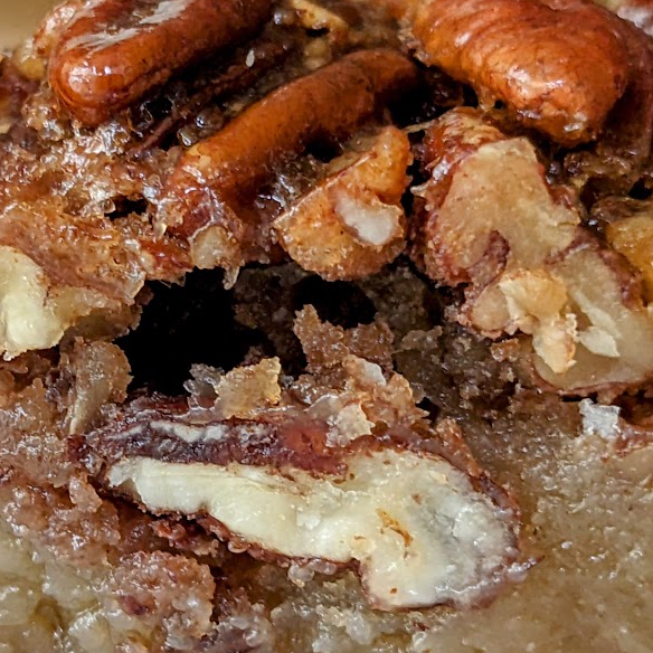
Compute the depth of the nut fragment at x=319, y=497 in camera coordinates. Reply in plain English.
Somewhere near 9.3 centimetres.

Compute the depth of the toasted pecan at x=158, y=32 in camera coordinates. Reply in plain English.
Somewhere near 9.2 centimetres.

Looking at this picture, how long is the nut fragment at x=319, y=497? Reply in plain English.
Looks like 2.3 centimetres.

